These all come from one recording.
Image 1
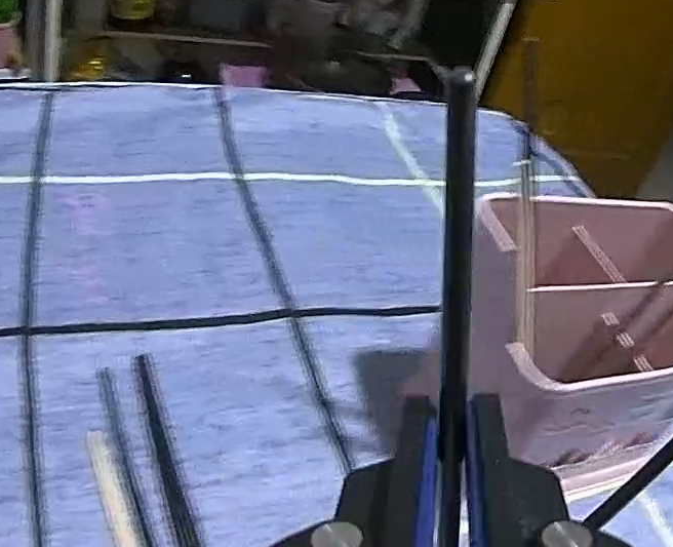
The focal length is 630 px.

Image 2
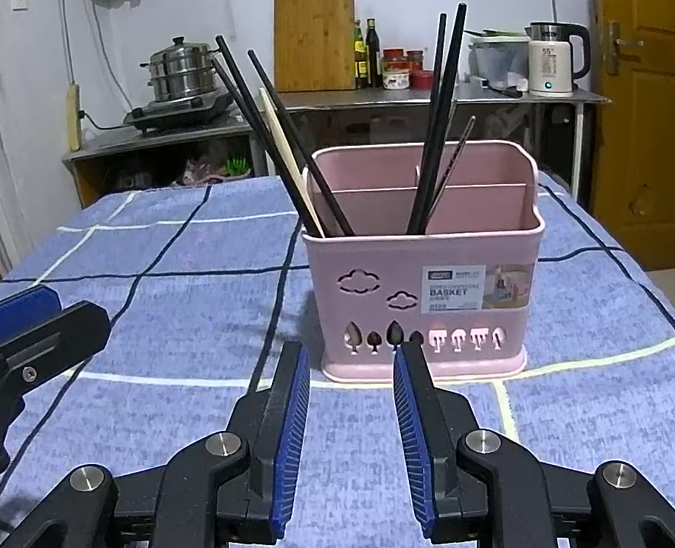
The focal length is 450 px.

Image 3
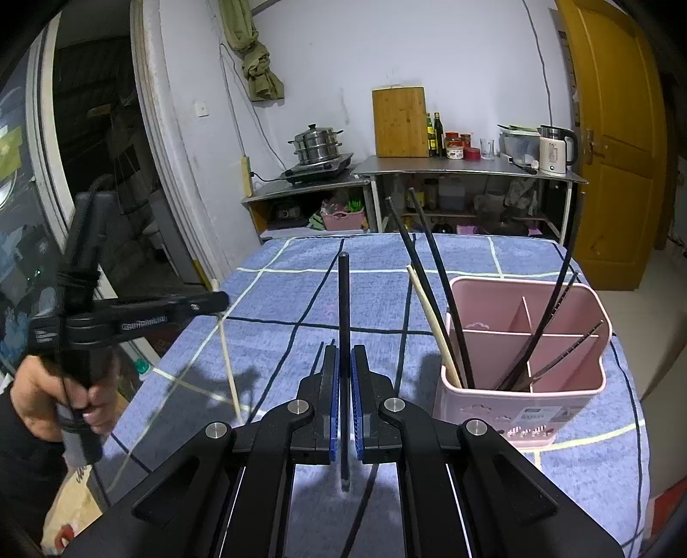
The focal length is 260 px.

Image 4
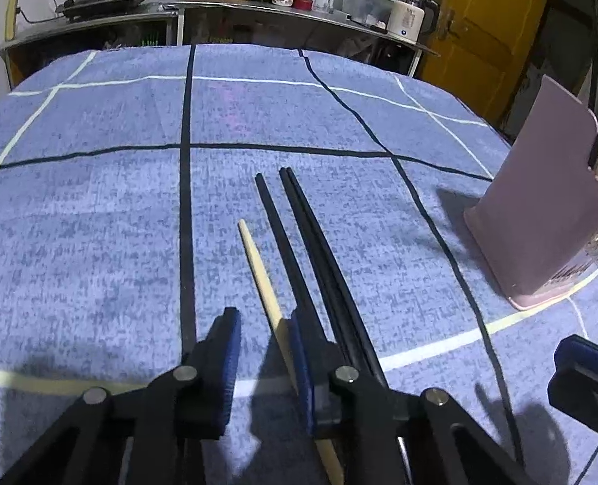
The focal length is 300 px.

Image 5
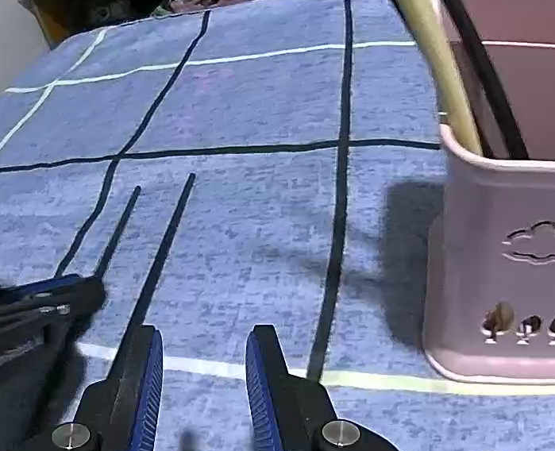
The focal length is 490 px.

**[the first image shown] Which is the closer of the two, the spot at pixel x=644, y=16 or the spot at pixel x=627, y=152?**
spot at pixel x=644, y=16

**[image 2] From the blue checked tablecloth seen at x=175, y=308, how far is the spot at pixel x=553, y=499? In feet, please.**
1.3

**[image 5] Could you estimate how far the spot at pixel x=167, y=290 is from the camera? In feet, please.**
0.8

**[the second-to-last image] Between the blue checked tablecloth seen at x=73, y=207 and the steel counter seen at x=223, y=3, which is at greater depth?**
steel counter

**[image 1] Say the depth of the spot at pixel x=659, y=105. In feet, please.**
6.0

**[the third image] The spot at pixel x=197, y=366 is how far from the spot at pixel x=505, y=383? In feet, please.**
1.4

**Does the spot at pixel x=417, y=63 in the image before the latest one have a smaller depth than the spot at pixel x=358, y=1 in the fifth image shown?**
No.

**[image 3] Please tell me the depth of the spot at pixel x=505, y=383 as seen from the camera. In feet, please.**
0.6

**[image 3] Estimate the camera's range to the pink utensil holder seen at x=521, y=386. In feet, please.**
0.5

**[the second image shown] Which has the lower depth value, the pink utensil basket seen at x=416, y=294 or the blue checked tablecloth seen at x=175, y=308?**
pink utensil basket

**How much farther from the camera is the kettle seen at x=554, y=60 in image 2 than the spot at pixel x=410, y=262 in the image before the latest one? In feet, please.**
3.2

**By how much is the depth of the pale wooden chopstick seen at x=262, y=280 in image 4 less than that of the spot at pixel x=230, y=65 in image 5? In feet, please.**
0.9

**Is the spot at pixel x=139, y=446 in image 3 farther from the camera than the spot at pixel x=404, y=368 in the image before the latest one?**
Yes.

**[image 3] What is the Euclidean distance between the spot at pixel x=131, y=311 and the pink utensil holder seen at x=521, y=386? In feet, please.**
0.9

